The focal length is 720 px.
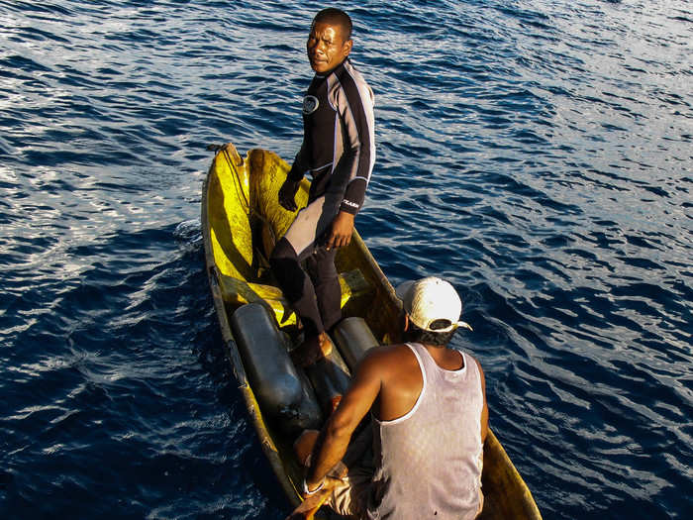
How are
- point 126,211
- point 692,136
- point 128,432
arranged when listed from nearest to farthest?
point 128,432
point 126,211
point 692,136

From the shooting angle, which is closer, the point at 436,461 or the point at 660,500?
the point at 436,461

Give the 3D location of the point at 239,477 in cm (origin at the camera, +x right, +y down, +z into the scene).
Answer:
(-89, 180, 593)

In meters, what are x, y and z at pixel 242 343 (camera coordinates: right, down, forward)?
(-0.95, 0.75, 6.50)

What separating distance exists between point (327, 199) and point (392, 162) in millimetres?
6751

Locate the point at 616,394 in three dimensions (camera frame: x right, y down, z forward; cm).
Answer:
(287, 143, 762)

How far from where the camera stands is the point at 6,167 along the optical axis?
1025 centimetres

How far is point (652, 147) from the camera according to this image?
15.0 meters

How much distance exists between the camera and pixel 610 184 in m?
12.8

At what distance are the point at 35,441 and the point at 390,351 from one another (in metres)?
3.60

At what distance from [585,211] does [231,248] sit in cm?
620

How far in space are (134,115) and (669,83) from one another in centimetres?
1458

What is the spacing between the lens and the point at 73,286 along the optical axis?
8055 millimetres

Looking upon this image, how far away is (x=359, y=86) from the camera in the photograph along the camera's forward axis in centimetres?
592

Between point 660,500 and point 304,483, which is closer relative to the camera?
point 304,483

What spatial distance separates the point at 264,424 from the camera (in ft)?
18.5

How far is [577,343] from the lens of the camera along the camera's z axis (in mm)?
8406

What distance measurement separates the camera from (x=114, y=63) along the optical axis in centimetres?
1508

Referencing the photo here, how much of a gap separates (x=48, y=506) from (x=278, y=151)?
26.8 ft

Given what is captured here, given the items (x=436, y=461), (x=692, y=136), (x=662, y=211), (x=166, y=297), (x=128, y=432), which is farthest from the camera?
(x=692, y=136)

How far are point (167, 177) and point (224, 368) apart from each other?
15.9 feet

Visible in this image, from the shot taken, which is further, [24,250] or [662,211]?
[662,211]

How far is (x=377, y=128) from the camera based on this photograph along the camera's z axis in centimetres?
1411
